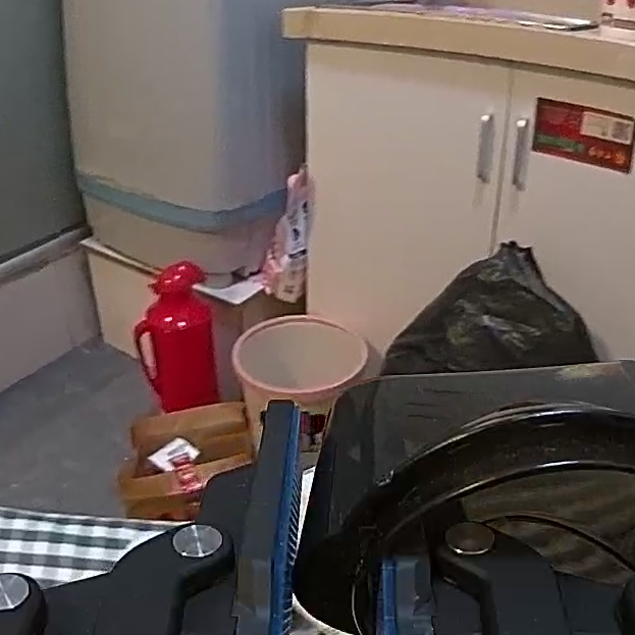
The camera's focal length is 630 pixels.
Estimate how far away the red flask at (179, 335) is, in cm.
113.9
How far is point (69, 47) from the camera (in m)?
1.161
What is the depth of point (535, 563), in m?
0.073
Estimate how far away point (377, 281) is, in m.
1.080
